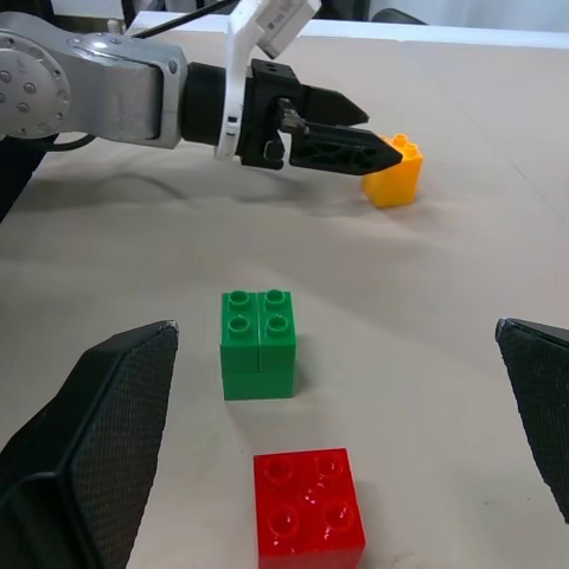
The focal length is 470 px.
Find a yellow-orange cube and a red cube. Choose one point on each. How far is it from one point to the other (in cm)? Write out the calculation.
Yellow-orange cube: at (392, 186), depth ~ 34.2 cm
Red cube: at (308, 522), depth ~ 15.1 cm
Offset across the image ~ 16.2 cm
Depth offset = 34.2 - 15.1 = 19.1 cm
Total distance = sqrt(offset across the image**2 + depth offset**2) = sqrt(16.2**2 + 19.1**2) = 25.0 cm
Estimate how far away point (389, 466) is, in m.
0.201
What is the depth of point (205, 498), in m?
0.185
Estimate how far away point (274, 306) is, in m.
0.210
